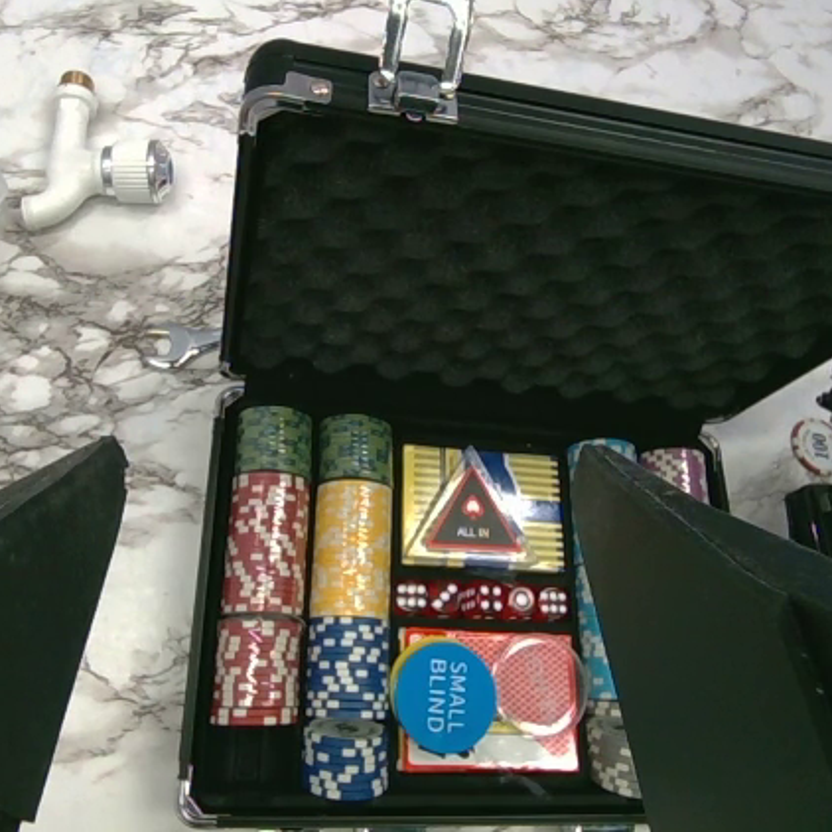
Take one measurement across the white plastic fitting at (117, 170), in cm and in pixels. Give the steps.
Physical size: about 7.3 cm
Edges: (52, 150), (171, 187)
Size in pixels = sqrt((171 - 52)^2 + (187 - 150)^2) = 125 px
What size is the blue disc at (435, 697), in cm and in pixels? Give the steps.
Physical size: about 4.9 cm
Edges: (395, 697), (495, 697)
Size in pixels = 495 - 395 = 100 px
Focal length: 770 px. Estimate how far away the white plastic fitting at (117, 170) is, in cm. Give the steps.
Distance from the camera = focal length * physical size / size in pixels = 770 * 7.3 / 125 = 45.0 cm
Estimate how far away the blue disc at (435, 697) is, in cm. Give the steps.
Distance from the camera = focal length * physical size / size in pixels = 770 * 4.9 / 100 = 37.7 cm
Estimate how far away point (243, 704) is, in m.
0.341
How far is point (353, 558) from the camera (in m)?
0.378
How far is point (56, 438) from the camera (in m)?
0.414
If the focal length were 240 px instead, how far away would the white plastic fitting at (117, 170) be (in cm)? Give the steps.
Distance from the camera = focal length * physical size / size in pixels = 240 * 7.3 / 125 = 14.0 cm
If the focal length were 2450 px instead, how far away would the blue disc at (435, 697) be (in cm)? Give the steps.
Distance from the camera = focal length * physical size / size in pixels = 2450 * 4.9 / 100 = 120.0 cm
